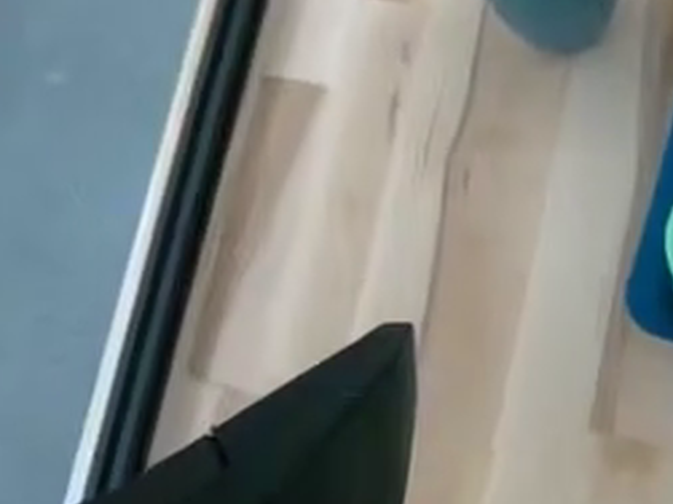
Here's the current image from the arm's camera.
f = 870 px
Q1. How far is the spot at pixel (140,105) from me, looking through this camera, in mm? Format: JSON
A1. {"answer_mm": 1560}

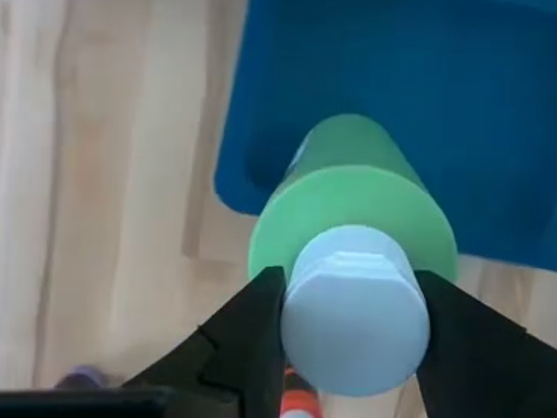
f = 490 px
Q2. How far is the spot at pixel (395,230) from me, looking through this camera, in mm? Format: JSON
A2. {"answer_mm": 109}

